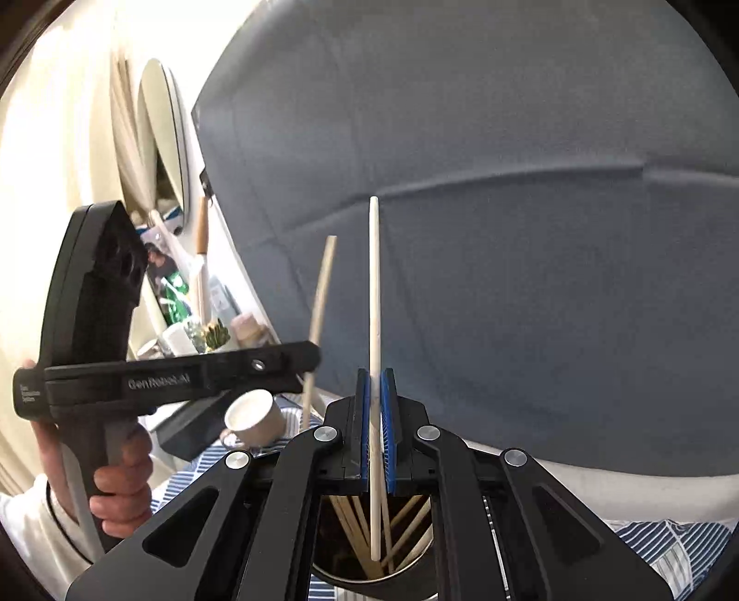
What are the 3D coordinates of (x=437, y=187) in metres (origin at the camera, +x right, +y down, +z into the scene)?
(0.050, -0.087, 0.189)

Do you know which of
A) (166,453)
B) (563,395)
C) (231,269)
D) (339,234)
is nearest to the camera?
(563,395)

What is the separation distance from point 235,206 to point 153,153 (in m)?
0.941

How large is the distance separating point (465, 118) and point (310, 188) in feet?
0.587

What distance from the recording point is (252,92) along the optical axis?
0.254 metres

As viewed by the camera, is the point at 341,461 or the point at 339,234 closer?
the point at 341,461

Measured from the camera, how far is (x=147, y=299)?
85.6cm

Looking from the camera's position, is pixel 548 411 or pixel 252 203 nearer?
pixel 548 411

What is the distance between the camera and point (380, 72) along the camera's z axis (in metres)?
0.161

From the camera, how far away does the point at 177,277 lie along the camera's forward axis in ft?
2.896

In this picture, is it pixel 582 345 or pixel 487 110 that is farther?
pixel 582 345

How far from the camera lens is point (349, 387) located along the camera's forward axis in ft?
1.503

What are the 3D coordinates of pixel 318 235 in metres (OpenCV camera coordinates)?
(-0.055, -0.079, 0.306)

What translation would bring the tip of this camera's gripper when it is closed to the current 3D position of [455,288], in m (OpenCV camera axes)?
(0.070, -0.052, 0.096)

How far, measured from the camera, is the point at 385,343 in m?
0.328

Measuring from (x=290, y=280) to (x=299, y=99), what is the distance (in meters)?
0.253

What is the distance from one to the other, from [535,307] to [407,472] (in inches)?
6.57

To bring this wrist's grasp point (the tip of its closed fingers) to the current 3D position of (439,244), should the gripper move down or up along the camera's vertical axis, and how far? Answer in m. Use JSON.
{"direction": "up", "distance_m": 0.085}

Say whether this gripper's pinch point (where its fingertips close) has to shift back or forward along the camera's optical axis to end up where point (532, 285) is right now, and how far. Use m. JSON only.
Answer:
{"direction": "forward", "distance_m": 0.048}

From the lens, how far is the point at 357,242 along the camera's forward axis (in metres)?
0.272

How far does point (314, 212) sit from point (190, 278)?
0.347 meters

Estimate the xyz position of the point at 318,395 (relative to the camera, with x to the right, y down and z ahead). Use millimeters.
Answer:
(-105, 185, 569)

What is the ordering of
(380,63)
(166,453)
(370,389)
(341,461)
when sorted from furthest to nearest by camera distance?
(166,453) > (380,63) > (370,389) > (341,461)

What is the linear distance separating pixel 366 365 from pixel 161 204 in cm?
119.0

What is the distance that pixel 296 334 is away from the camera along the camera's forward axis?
1.614ft

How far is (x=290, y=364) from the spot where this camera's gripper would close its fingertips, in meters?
0.047

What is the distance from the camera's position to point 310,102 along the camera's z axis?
216 millimetres
